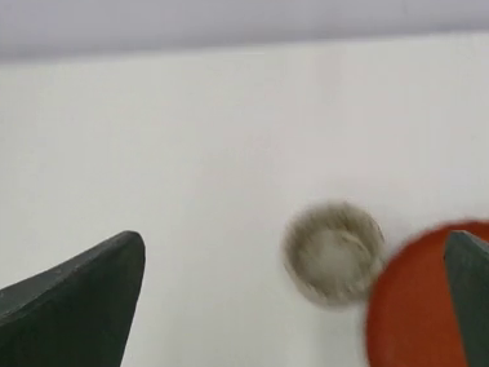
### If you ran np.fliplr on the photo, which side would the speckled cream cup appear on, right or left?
left

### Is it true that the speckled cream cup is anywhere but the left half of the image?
yes

